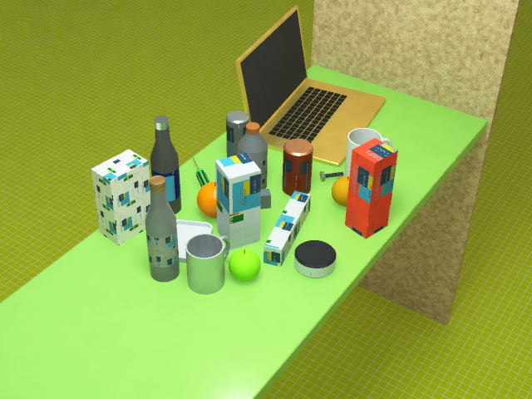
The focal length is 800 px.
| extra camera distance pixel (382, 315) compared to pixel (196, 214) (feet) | 2.7 |
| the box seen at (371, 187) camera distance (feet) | 5.3 |
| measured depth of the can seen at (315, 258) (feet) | 5.3 |
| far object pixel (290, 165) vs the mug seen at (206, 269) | pixel (290, 165) |
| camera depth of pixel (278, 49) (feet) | 6.7 |
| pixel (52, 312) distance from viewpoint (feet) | 5.0 |
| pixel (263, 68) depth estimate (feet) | 6.5 |
